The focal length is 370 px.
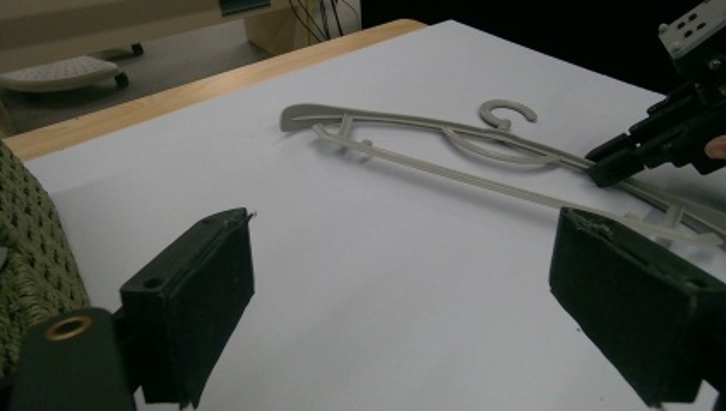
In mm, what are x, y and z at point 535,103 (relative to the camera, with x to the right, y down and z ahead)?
(205, -122, 443)

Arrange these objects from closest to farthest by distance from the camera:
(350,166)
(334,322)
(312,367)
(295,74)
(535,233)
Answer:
1. (312,367)
2. (334,322)
3. (535,233)
4. (350,166)
5. (295,74)

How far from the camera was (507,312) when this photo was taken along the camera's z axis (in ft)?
0.807

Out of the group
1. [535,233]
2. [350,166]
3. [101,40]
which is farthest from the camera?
[101,40]

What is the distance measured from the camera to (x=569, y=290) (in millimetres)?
90

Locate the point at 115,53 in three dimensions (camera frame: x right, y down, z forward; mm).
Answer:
(-1232, -752, 1828)

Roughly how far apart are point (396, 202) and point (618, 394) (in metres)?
0.193

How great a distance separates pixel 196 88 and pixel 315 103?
0.559ft

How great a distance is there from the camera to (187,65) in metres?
1.759

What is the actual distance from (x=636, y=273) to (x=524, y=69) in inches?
20.16

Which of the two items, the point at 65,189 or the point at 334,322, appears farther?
the point at 65,189

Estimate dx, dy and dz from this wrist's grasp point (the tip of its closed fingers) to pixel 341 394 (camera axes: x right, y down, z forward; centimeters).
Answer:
(-2.2, 9.8, 9.3)

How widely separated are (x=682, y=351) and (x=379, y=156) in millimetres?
301

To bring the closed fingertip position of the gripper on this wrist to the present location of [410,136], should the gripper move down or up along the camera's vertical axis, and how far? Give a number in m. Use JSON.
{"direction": "up", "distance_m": 0.080}

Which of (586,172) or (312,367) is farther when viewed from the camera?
(586,172)

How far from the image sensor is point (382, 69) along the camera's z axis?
496 mm

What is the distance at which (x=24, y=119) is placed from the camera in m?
1.414

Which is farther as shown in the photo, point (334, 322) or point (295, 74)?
point (295, 74)

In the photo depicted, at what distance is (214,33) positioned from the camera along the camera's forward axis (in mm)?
2050

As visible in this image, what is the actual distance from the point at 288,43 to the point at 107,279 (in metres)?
1.699

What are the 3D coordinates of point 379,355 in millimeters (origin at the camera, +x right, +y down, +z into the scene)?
(9, 90, 223)

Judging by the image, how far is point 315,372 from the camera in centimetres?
21.5

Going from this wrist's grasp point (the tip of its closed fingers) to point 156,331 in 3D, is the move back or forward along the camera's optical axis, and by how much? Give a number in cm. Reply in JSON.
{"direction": "back", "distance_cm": 5.1}

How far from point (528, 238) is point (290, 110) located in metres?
0.267

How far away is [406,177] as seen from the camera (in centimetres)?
34.1

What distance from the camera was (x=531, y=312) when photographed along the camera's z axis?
246 millimetres

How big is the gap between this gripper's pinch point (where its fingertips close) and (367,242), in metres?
0.173
